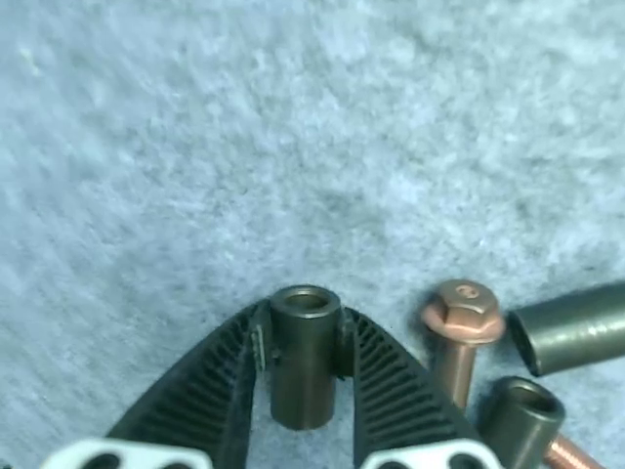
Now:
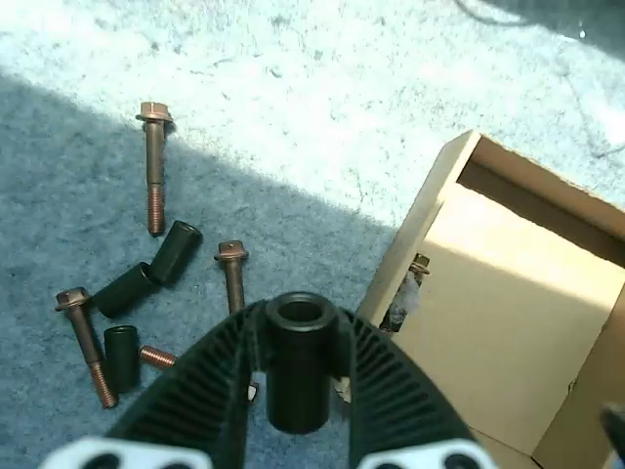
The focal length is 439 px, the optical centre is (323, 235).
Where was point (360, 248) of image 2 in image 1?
out of view
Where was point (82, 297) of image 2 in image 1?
[495, 320]
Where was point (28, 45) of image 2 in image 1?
out of view
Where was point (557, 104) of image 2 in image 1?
out of view
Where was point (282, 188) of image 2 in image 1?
out of view
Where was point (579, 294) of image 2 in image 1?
out of view
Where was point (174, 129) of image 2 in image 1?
out of view
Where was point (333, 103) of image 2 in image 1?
out of view
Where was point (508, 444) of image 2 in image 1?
out of view
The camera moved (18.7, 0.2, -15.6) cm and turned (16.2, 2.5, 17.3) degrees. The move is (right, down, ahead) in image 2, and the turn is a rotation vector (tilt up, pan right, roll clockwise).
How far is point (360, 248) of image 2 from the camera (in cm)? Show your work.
Same point in image 1: out of view, so can't triangulate
Depth by eye ≈ 27.5 cm
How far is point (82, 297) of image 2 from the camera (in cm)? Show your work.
Same point in image 1: (495, 320)
Lens distortion: small
Corrected for the turn = (495, 320) rotated by (-16.2, -2.5, -17.3) degrees = (524, 396)
Shift in x = 524 − 82 = 442 px
Pixels from centre = 524 − 323 = 201 px
Depth = (focal length × move right − pixels from centre × move ahead) / shift = (439 × 18.7 − 201 × (-15.6)) / 442 = (8209.3 − (-3135.6)) / 442 = 11344.9 / 442 = 25.7 cm
